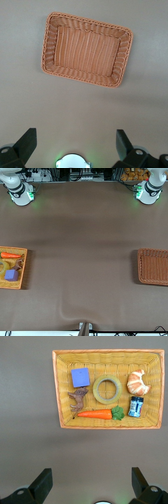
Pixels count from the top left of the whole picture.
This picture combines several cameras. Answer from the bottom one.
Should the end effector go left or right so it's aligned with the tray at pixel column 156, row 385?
right

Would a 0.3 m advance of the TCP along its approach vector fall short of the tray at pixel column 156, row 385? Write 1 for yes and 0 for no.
1

